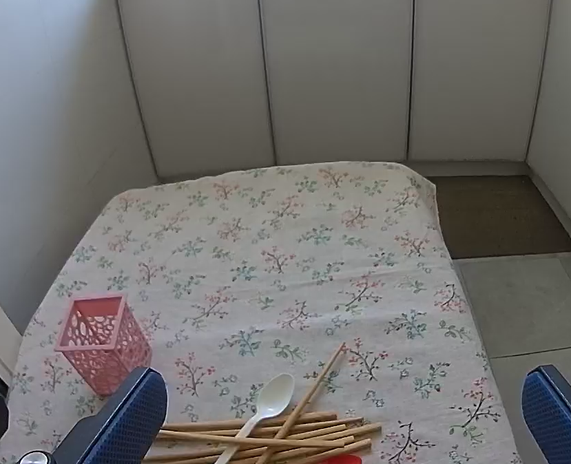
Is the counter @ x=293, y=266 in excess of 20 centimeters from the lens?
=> yes
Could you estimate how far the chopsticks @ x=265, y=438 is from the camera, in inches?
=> about 15.0 inches
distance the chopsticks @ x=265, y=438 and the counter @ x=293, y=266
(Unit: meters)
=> about 0.271 meters
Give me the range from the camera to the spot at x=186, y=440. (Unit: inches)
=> about 16.0 inches
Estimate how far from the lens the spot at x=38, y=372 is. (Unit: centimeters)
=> about 48.1 centimeters
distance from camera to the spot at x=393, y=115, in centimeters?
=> about 116.0 centimeters
